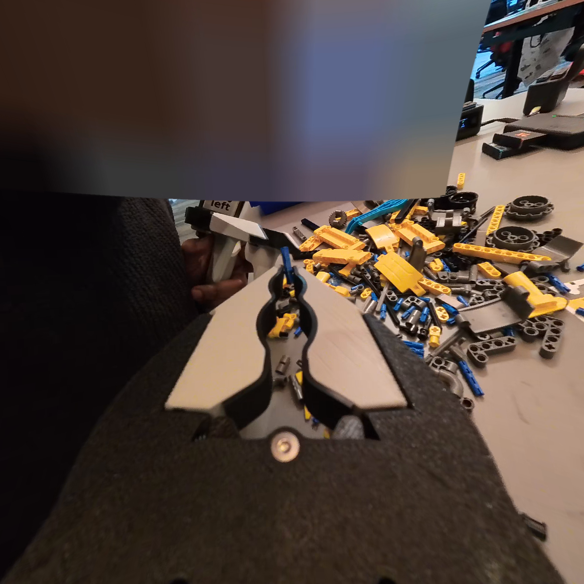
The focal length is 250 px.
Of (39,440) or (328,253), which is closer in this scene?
(39,440)

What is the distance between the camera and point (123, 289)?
0.593ft

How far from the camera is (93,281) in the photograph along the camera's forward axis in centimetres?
16.4

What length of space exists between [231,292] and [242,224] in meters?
0.10

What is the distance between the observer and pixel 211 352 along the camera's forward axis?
0.260 ft

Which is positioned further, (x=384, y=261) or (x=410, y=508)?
(x=384, y=261)

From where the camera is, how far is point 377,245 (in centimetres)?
29.7

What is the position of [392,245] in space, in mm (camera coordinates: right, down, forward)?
(121, -56, 295)

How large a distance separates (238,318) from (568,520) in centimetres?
17.6

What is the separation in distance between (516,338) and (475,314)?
1.16 inches

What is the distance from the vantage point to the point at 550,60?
7.375 feet

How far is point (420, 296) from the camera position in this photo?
23.1 cm

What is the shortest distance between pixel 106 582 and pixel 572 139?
0.57m

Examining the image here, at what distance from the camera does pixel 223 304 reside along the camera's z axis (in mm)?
101

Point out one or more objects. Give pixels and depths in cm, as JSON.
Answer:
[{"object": "blue pin", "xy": [286, 260], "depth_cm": 13.9}]

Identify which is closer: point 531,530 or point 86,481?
point 86,481

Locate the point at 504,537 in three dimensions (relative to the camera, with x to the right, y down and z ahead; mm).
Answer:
(37, 43, 43)

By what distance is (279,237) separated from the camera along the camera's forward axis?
20.7cm
